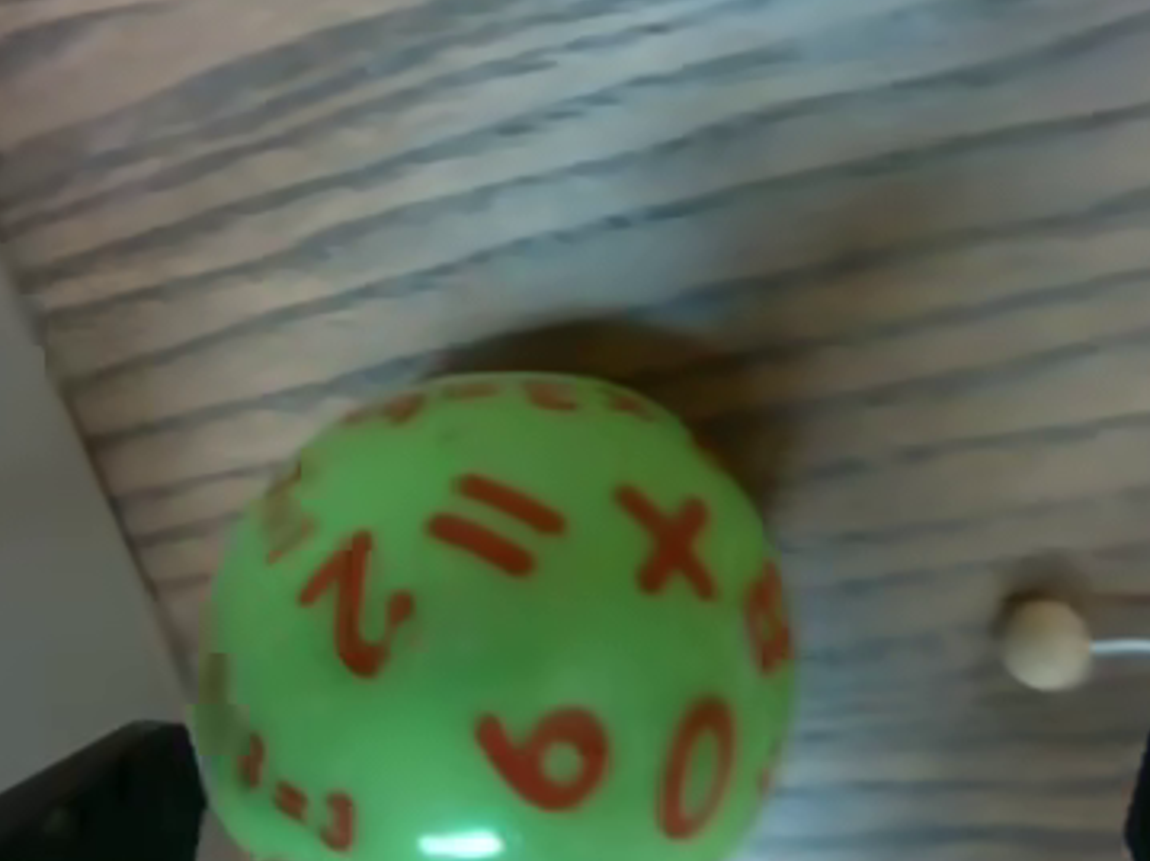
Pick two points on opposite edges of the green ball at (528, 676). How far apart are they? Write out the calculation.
Physical size ≈ 5.8 cm
Edges: (200, 676), (792, 676)
Size in the image = 792 - 200 = 592 px
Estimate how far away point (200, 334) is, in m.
0.15
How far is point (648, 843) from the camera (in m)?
0.09
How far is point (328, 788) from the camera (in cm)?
9.0
